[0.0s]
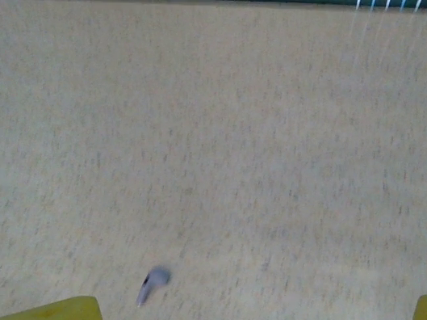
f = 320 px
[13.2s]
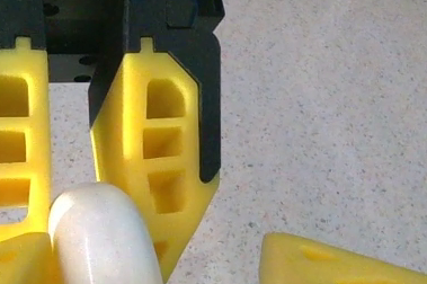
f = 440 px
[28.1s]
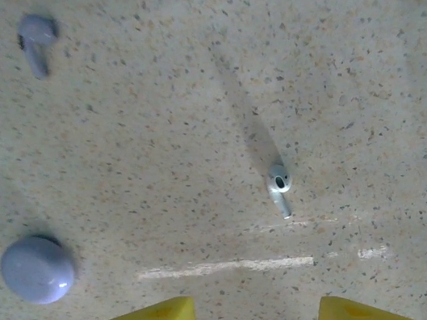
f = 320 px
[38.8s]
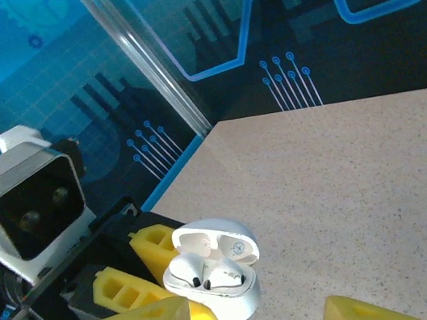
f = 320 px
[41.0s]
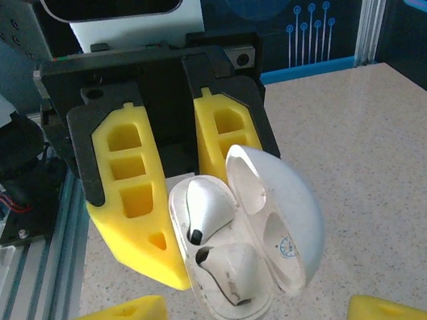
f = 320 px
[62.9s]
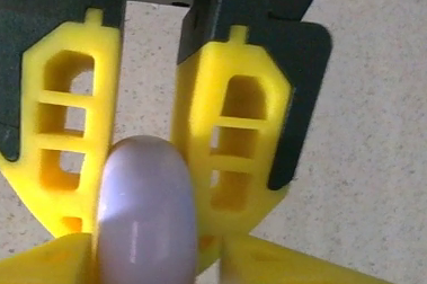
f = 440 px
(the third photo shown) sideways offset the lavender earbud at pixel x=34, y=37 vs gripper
left: 11.8 cm

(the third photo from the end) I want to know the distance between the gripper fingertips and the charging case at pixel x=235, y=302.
about 5.3 cm

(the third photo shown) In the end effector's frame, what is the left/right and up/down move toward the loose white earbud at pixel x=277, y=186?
right: 1.2 cm, up: 0.0 cm

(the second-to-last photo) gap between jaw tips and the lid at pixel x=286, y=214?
about 3.2 cm

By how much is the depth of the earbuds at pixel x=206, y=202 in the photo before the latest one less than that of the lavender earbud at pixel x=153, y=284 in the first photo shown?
17.1 cm

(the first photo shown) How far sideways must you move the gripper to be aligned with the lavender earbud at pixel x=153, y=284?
left: 8.3 cm

